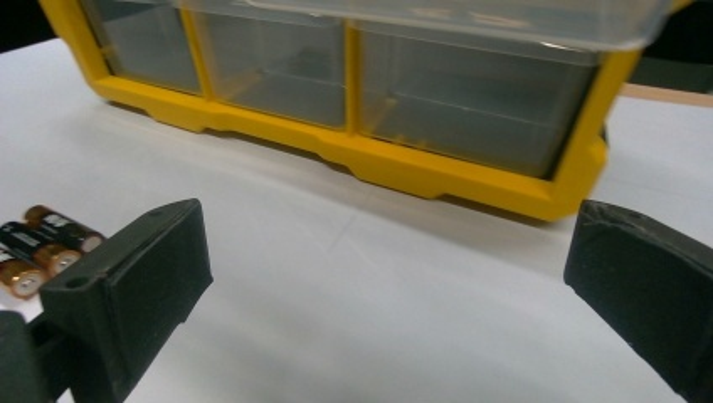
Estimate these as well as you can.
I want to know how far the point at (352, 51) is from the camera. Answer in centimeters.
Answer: 19.7 centimeters
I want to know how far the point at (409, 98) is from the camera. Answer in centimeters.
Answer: 20.3 centimeters
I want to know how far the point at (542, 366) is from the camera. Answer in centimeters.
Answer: 14.6 centimeters
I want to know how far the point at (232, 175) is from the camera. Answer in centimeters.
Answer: 24.7 centimeters
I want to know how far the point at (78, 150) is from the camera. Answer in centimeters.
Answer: 27.1 centimeters
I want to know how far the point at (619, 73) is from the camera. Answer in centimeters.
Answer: 14.3 centimeters
